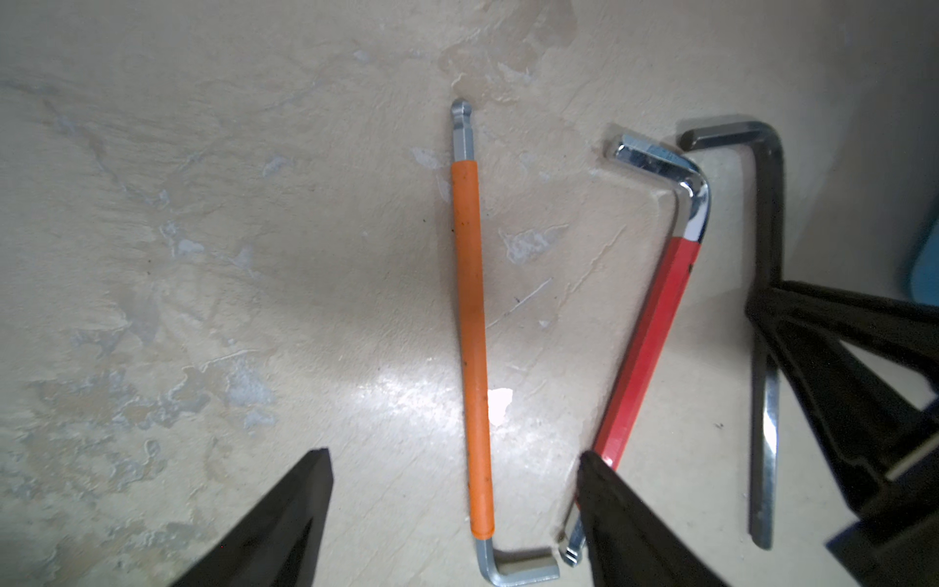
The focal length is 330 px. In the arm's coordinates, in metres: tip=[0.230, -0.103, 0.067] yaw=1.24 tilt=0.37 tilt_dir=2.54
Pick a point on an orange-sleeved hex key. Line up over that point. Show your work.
Orange-sleeved hex key: at (471, 331)
Spot straight below the gripper: (436, 388)
Gap right in the picture ≈ 0.014 m
Gap up in the picture ≈ 0.027 m
Picture right, in the arm's axes = (cos(yaw), sin(yaw)) = (cos(1.24), sin(1.24)) = (0.325, 0.946)
Picture up, in the arm's axes = (-sin(yaw), cos(yaw)) = (-0.946, 0.325)
Move = gap right × picture right + gap up × picture up = 0.014 × (0.325, 0.946) + 0.027 × (-0.946, 0.325) = (-0.021, 0.022) m
Goal = tip + move = (0.230, -0.103) + (-0.021, 0.022) = (0.209, -0.081) m
Distance to move = √((-0.021)² + 0.022²) = 0.030 m
Already lined up (within 0.02 m)? 0.030 ≥ 0.02, so no
